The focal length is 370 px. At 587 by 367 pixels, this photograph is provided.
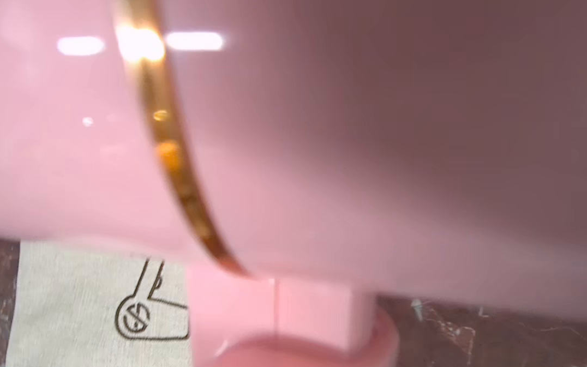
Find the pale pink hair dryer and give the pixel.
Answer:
(277, 66)

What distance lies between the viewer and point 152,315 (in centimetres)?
23.1

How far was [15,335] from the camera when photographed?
24.4 cm

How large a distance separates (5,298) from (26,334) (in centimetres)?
3.2

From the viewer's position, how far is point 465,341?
0.204 metres

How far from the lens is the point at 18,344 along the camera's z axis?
243mm

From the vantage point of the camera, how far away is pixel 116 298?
23.7cm

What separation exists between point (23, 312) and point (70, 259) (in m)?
0.050

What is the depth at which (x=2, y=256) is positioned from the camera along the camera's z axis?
0.257 m

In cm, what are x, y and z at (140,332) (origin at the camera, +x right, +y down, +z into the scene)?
(-10.1, 9.2, 23.2)

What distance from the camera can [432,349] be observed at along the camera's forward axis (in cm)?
20.6

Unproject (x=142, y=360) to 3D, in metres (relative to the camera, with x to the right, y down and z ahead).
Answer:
(-0.099, 0.108, 0.229)

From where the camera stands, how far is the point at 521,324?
20.1 cm
